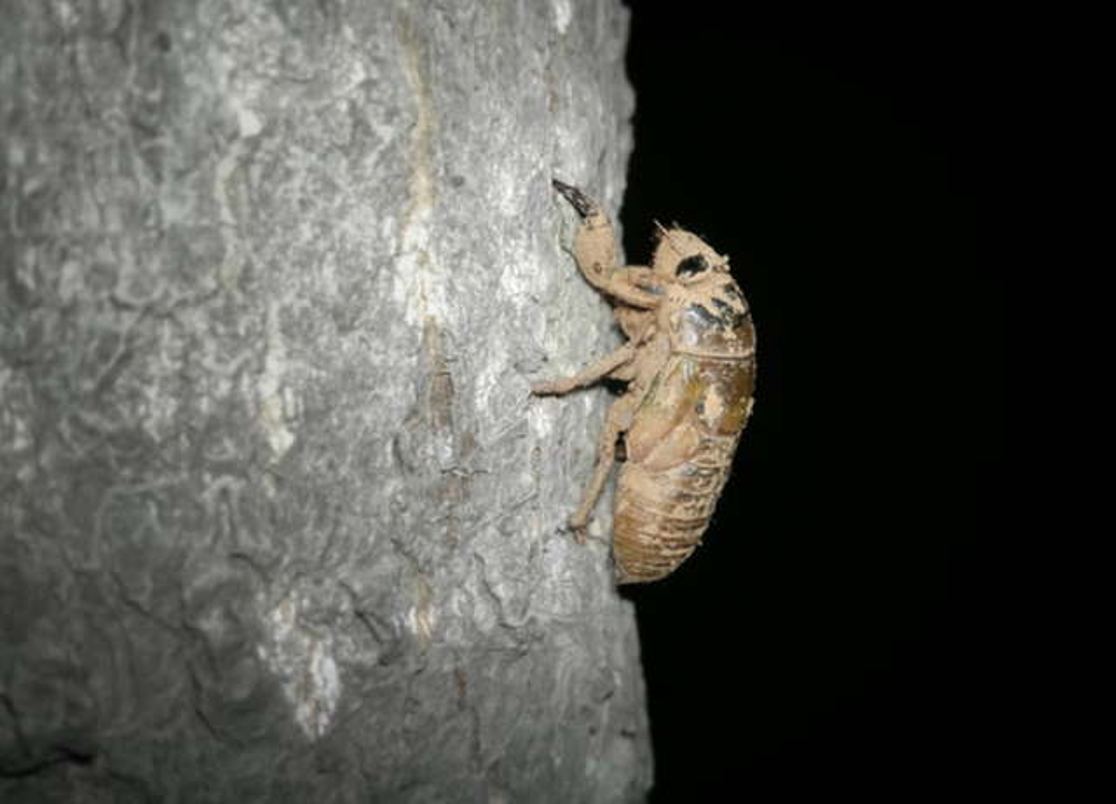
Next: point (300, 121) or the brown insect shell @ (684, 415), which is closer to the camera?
Point (300, 121) sits closer.
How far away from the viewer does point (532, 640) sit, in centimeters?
Approximately 7.3 cm.
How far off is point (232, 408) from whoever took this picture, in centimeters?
It's 5.9 cm away.
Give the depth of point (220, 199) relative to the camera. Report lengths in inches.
I'd say 2.3 in.
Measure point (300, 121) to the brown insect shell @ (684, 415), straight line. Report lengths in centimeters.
approx 4.0 cm
